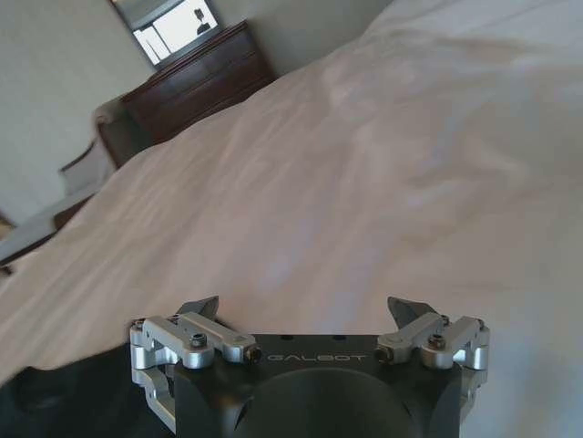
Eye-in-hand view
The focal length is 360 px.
distance camera the spot at pixel column 348, row 145
Answer:
Somewhere near 517 mm.
How far is the spot at pixel column 69, row 150 from me, looking through this camera?
Answer:
3491 mm from the camera.
Is the spot at pixel column 291, row 288 nearer than 100 mm to the camera or not?
Answer:
no
